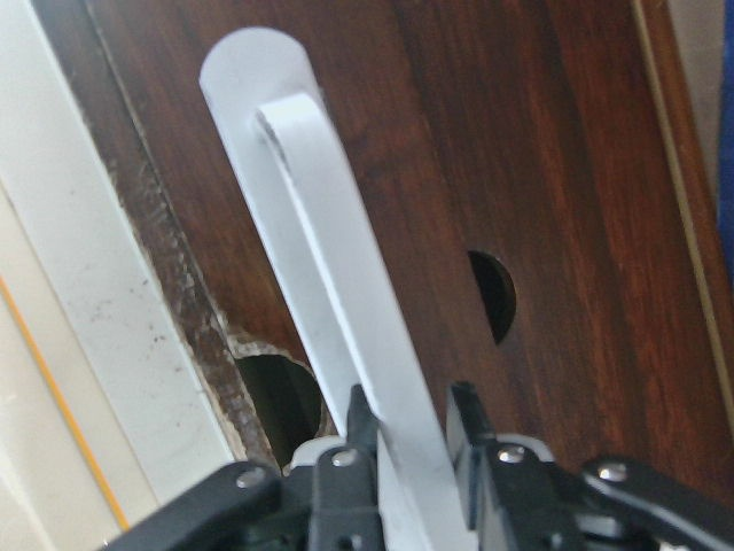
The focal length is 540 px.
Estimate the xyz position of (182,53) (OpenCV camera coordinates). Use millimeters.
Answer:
(-57, -65, 159)

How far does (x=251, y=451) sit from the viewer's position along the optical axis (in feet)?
0.575

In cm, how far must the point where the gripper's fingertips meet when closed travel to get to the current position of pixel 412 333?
2.4

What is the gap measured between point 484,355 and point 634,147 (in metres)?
0.100

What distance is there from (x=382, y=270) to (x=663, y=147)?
0.142 m

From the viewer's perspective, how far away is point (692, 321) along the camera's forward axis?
0.714 feet

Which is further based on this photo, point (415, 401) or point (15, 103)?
point (15, 103)

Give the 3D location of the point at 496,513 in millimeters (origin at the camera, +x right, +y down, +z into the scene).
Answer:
(20, 41, 92)

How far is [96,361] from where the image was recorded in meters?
0.167

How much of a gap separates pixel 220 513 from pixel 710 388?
212 mm

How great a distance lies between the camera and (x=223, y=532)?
0.091 m

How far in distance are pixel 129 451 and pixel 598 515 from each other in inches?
5.55

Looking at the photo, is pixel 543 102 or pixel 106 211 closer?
pixel 106 211

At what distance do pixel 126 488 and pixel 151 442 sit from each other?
0.017m

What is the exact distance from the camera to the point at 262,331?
0.566 ft

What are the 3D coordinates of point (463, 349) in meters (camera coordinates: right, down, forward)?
(0.028, 0.025, 0.174)

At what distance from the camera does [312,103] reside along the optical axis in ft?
0.401

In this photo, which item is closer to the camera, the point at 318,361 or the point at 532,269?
the point at 318,361

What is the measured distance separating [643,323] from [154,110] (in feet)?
0.628

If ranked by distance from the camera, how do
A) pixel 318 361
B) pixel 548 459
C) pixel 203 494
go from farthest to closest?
pixel 318 361, pixel 548 459, pixel 203 494

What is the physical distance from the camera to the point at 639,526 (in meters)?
0.094

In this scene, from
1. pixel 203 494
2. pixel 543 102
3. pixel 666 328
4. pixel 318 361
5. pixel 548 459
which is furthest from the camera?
pixel 666 328

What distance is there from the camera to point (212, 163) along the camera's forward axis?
0.534 feet

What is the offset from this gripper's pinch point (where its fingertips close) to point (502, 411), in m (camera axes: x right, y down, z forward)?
(0.035, 0.012, 0.039)

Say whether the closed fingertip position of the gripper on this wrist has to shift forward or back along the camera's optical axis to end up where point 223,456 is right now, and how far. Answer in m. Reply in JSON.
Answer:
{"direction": "forward", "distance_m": 0.020}

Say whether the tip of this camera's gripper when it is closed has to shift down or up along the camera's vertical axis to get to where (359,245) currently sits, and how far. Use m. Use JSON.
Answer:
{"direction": "up", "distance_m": 0.045}

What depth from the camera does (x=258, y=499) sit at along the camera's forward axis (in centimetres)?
9.8
